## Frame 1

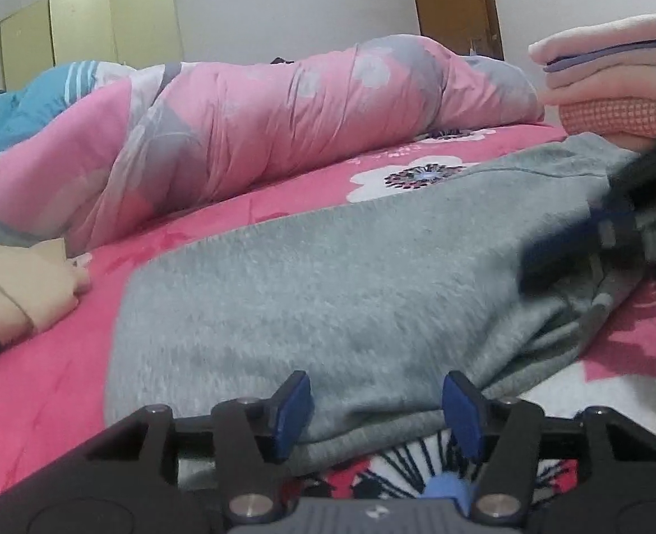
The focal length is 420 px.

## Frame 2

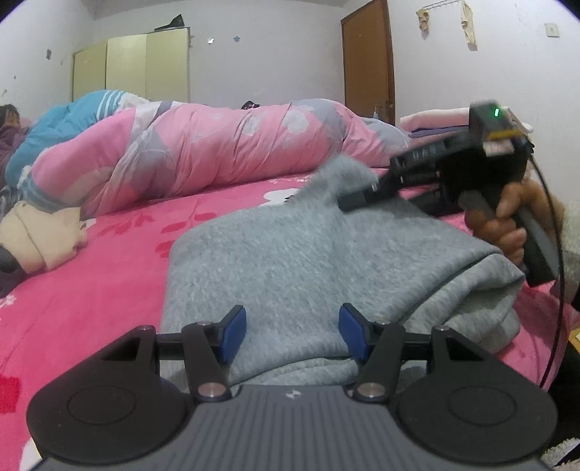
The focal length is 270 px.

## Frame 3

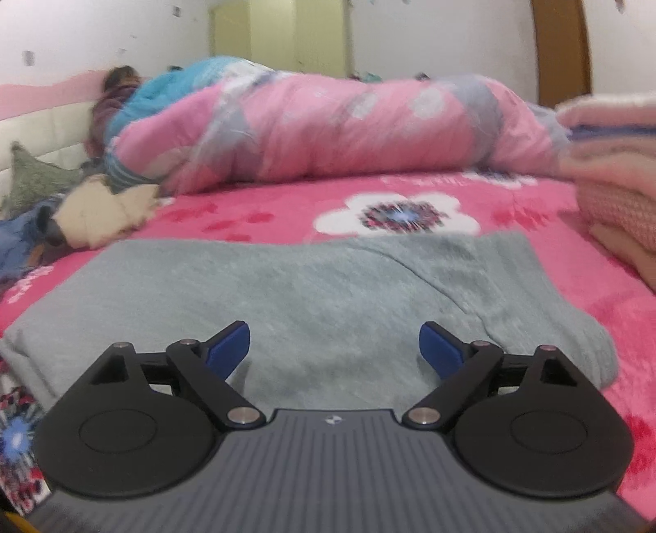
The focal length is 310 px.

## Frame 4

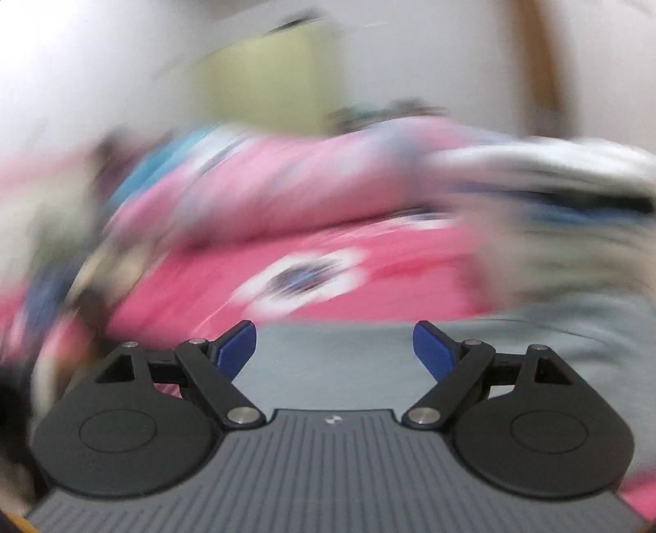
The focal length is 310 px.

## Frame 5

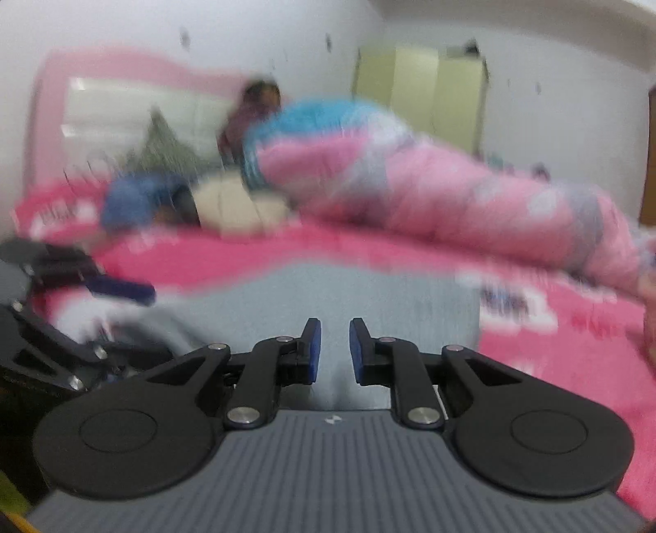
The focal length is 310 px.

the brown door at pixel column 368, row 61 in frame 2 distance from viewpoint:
77.0in.
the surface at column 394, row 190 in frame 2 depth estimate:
8.7in.
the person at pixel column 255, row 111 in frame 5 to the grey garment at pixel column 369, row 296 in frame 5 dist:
50.1in.
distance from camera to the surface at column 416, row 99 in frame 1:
33.7in.
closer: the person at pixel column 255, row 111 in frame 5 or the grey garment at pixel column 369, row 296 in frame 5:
The grey garment.
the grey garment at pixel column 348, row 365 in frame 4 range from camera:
12.8in.
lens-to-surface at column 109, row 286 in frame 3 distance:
10.0in.
